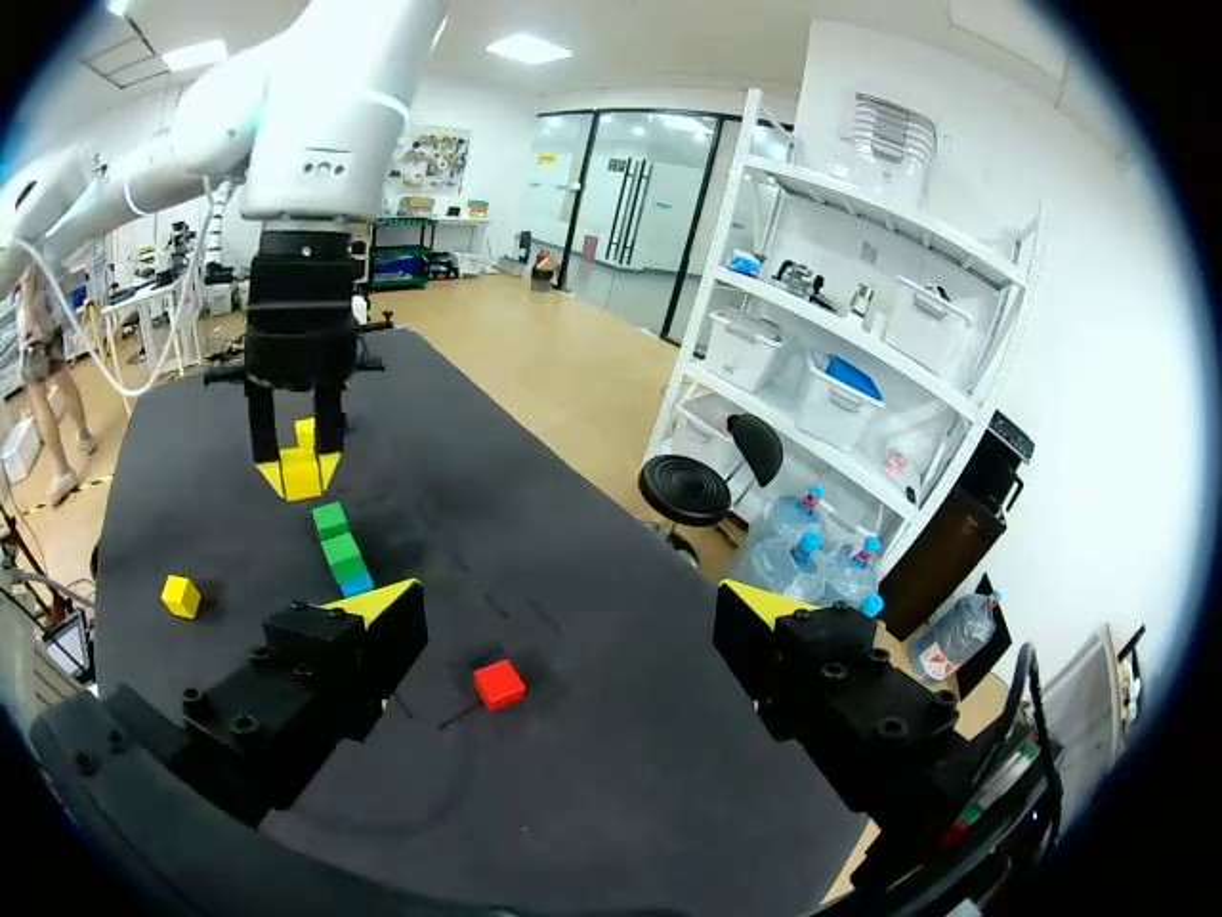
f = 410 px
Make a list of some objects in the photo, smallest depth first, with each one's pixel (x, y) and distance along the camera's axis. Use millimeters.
- yellow cube: [302, 482], 254 mm
- red cube: [499, 684], 267 mm
- green cube: [342, 554], 295 mm
- green cube: [329, 520], 317 mm
- yellow cube: [304, 428], 455 mm
- plastic water bottle: [808, 585], 933 mm
- plastic water bottle: [850, 577], 957 mm
- plastic water bottle: [776, 564], 991 mm
- white metal shelf: [846, 329], 1064 mm
- clear plastic storage box: [831, 409], 1155 mm
- black stool: [682, 490], 1215 mm
- white metal shelf: [770, 405], 1343 mm
- clear plastic storage box: [743, 350], 1362 mm
- clear plastic storage box: [701, 434], 1582 mm

